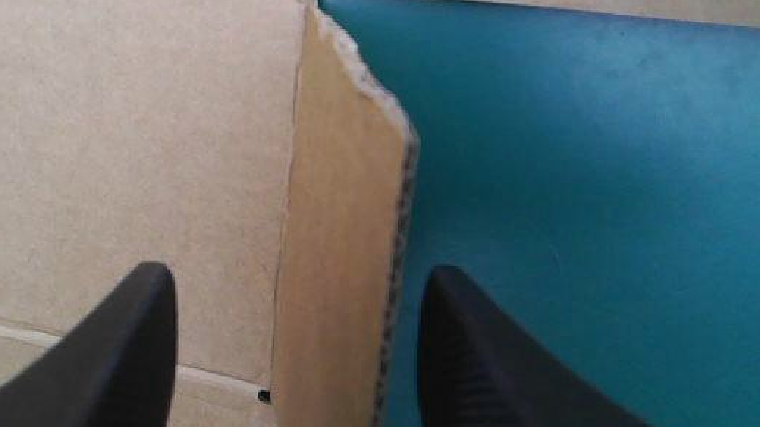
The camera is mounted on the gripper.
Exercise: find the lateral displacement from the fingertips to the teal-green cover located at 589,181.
6.2 cm to the right.
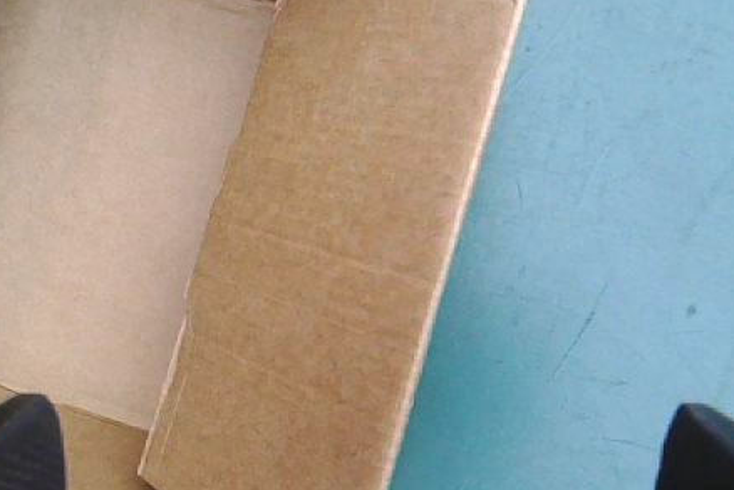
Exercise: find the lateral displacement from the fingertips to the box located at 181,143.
7.1 cm to the left.
